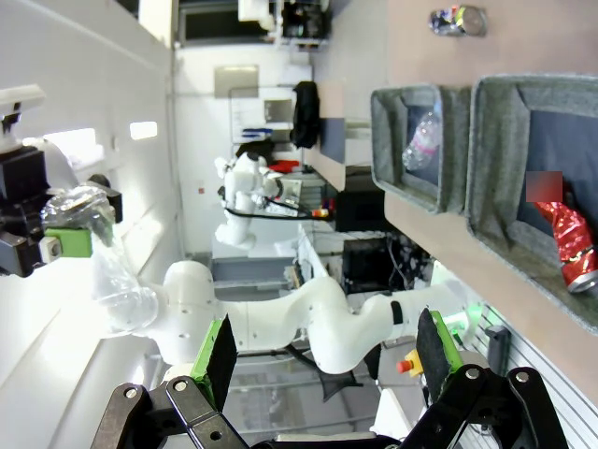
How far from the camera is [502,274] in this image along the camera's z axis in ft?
1.508

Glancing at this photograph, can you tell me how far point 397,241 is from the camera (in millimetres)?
2581

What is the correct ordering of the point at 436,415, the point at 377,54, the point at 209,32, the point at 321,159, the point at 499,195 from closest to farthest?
the point at 436,415, the point at 499,195, the point at 321,159, the point at 377,54, the point at 209,32

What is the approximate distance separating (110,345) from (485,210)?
10.102 feet

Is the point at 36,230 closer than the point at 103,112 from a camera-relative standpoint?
Yes

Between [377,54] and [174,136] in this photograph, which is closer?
[377,54]

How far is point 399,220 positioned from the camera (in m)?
0.827

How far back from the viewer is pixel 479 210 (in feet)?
1.421

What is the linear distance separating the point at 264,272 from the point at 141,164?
250.1 cm

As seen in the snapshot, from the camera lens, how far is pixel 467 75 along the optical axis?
1.609ft

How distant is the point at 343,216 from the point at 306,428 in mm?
2274

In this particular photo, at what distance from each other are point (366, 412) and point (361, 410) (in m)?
0.067

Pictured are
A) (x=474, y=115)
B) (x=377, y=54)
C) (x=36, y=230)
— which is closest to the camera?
(x=36, y=230)

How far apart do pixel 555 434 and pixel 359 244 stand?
2727mm

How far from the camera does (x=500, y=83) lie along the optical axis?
1.189ft

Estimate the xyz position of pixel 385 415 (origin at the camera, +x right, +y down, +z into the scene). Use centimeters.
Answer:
(27.5, 61.7, 100.0)

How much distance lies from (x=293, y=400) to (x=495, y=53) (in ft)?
11.487

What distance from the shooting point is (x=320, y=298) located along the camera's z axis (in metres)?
0.707

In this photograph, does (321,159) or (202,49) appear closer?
(321,159)

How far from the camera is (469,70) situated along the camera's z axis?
484 mm

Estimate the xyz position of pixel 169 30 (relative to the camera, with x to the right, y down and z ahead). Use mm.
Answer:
(-2115, -3173, 4465)

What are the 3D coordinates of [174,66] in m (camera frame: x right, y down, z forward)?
(-2.143, -2.725, 4.949)

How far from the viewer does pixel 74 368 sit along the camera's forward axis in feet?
6.158
